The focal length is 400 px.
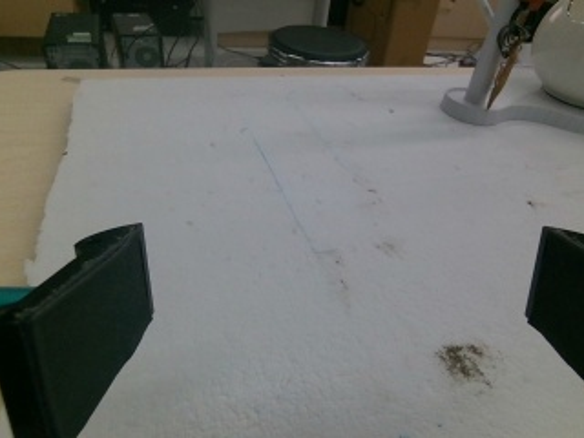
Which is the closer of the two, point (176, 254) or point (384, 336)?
point (384, 336)

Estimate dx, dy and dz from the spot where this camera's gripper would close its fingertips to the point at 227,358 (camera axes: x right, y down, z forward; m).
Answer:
(-0.039, 0.050, 0.051)

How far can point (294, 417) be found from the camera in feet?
0.486

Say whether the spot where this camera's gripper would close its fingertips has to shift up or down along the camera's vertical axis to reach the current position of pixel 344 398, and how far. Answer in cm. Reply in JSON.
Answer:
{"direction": "down", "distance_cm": 6.3}

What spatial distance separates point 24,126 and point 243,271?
25.3 cm

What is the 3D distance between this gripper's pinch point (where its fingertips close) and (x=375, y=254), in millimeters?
114

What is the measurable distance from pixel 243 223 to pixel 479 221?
0.151m

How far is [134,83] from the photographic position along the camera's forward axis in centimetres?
37.0

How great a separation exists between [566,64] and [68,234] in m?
0.449

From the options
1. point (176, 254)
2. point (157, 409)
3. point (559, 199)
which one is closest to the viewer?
point (157, 409)

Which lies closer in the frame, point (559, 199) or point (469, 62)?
point (559, 199)

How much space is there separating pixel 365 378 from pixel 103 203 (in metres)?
0.175

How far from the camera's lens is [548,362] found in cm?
17.6

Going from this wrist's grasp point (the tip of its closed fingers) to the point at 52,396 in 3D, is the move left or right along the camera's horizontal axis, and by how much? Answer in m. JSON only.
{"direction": "left", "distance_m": 0.045}

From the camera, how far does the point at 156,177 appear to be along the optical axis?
10.13 inches

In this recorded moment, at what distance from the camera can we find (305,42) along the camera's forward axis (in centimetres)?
119.6

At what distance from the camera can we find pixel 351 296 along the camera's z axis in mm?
196

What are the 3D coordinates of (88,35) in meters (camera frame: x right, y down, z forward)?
(-0.683, -0.617, 1.335)

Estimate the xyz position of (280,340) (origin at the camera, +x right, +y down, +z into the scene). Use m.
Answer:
(-0.005, 0.053, 0.173)

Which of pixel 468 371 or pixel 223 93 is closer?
pixel 468 371

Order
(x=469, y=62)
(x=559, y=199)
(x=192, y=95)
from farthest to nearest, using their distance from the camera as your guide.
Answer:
(x=469, y=62) > (x=192, y=95) > (x=559, y=199)

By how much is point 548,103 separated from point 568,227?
206 millimetres

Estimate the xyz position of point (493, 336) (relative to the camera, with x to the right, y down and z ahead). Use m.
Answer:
(0.095, 0.056, 0.184)

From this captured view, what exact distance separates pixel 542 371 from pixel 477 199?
0.130 metres

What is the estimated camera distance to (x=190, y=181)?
257 millimetres

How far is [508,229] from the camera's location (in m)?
0.250

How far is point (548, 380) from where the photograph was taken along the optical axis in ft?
0.554
